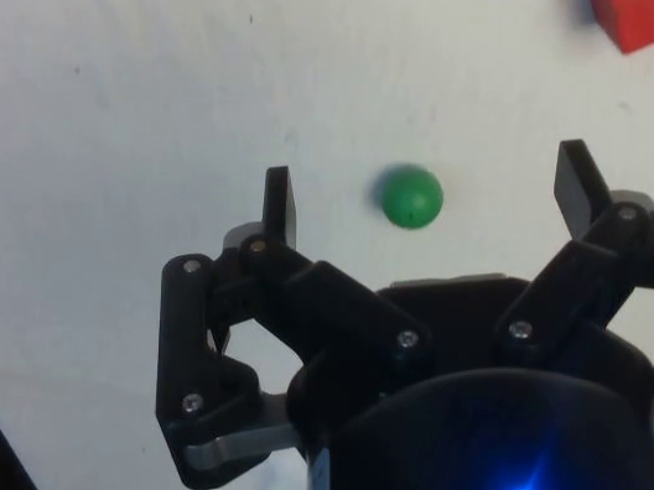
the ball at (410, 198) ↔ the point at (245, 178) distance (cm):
11.7
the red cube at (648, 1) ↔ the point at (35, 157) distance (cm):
39.0
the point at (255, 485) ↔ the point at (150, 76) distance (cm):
46.9
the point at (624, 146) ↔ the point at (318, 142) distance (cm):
21.6
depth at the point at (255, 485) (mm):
781
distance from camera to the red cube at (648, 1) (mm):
420
